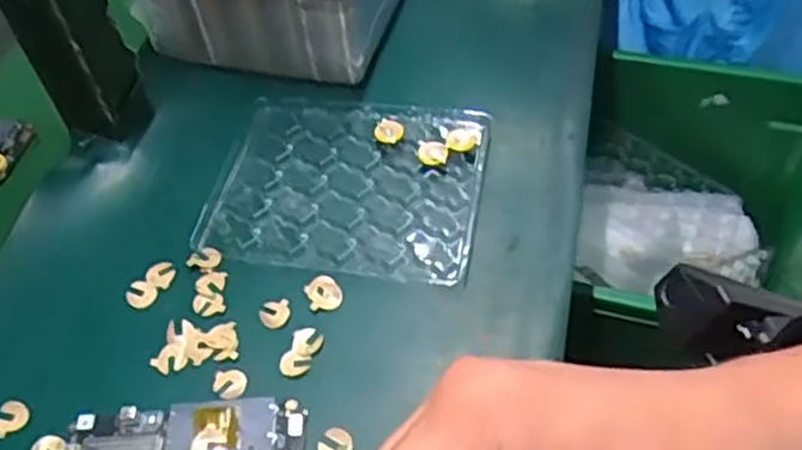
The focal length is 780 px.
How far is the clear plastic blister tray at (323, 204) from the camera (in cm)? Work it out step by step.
Edge pixels: (213, 186), (477, 221)
True size ≈ 17.7 cm
Size in pixels = sqrt((477 - 213)^2 + (221 - 186)^2) = 266 px
Depth = focal length * true size / size in pixels = 780 * 17.7 / 266 = 51.9 cm
